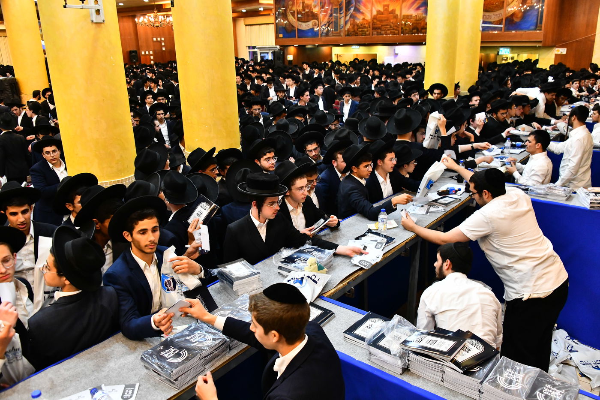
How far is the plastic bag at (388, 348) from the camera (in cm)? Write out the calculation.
Endpoints: (404, 317), (380, 365)
Physical size ≈ 23.2 cm
Size in the image = √((404 - 380)² + (365 - 317)²) = 54 px
Focal length ≈ 470 px
Depth = focal length · physical size / size in the image = 470 · 23.2 / 54 = 201.9 cm
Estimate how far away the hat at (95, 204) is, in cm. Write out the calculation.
Endpoints: (73, 223), (126, 187)
Physical size ≈ 35.0 cm
Size in the image = √((126 - 73)² + (223 - 187)²) = 64 px
Depth = focal length · physical size / size in the image = 470 · 35.0 / 64 = 257.0 cm
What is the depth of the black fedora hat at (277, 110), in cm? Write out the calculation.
Endpoints: (269, 109), (286, 109)
Physical size ≈ 23.8 cm
Size in the image = 286 - 269 = 17 px
Depth = focal length · physical size / size in the image = 470 · 23.8 / 17 = 658.0 cm
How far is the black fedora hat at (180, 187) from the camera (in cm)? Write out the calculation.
Endpoints: (162, 190), (197, 190)
Physical size ≈ 23.0 cm
Size in the image = 197 - 162 = 35 px
Depth = focal length · physical size / size in the image = 470 · 23.0 / 35 = 308.9 cm
